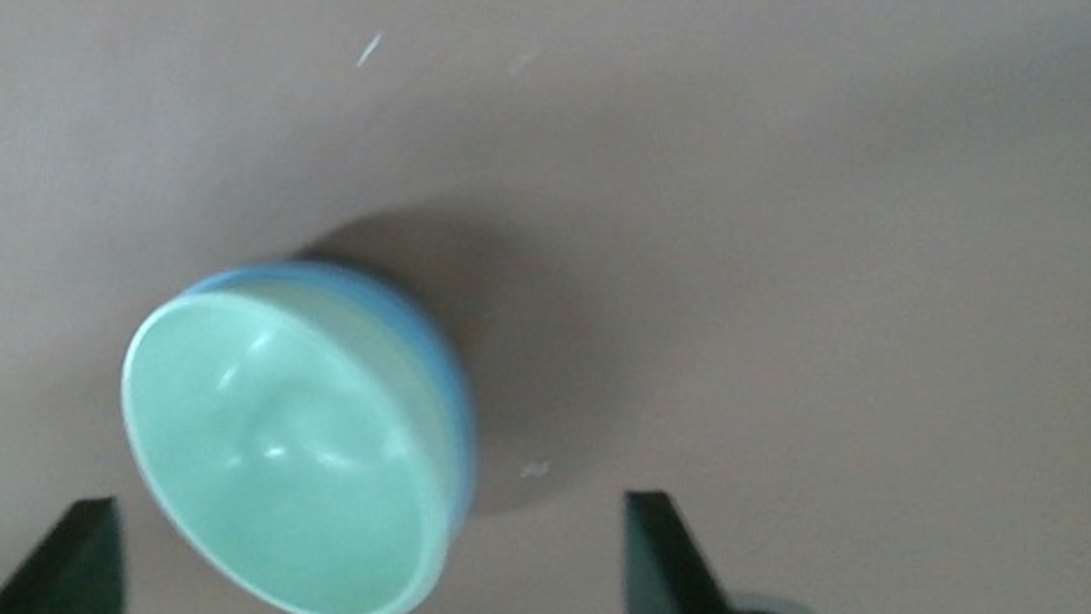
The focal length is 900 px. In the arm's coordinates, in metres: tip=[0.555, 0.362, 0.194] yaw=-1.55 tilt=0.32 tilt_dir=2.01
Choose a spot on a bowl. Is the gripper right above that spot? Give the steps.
Bowl: pixel (296, 403)
Going straight down, the gripper lands at: (545, 227)
Gap right in the picture ≈ -0.085 m
Gap up in the picture ≈ -0.061 m
Picture right, in the arm's axes = (cos(yaw), sin(yaw)) = (cos(-1.55), sin(-1.55)) = (0.021, -1.000)
Picture up, in the arm's axes = (-sin(yaw), cos(yaw)) = (1.000, 0.021)
Move = gap right * picture right + gap up * picture up = -0.085 * (0.021, -1.000) + (-0.061) * (1.000, 0.021) = (-0.063, 0.084) m
Target = tip + move = (0.555, 0.362) + (-0.063, 0.084) = (0.492, 0.446) m
Length of the move = sqrt((-0.063)^2 + 0.084^2) = 0.105 m
Lined up (within 0.02 m)? 0.105 >= 0.02, so no
